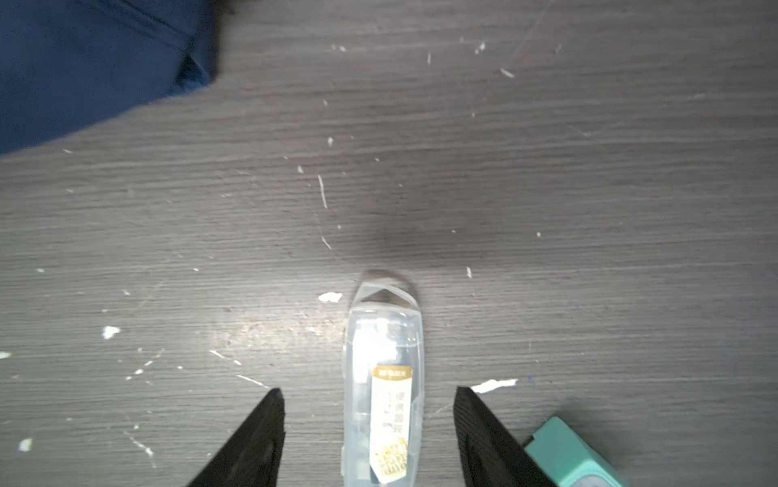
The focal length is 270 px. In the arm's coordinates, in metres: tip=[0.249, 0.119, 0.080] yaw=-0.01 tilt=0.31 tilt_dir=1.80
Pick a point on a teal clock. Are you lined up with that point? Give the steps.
Teal clock: at (568, 455)
Spot straight below the gripper: (378, 328)
Offset right in the picture ≈ 0.106 m
Offset up in the picture ≈ -0.067 m
Picture right, in the arm's axes = (cos(yaw), sin(yaw)) = (cos(-0.01), sin(-0.01)) = (1.000, -0.010)
Picture up, in the arm's axes = (-sin(yaw), cos(yaw)) = (0.010, 1.000)
Move = offset right × picture right + offset up × picture up = 0.106 × (1.000, -0.010) + (-0.067) × (0.010, 1.000) = (0.105, -0.068) m
Target = tip + move = (0.249, 0.119) + (0.105, -0.068) = (0.354, 0.051) m
Length of the move = √(0.105² + (-0.068)²) = 0.125 m
Lined up (within 0.02 m)? 0.125 ≥ 0.02, so no
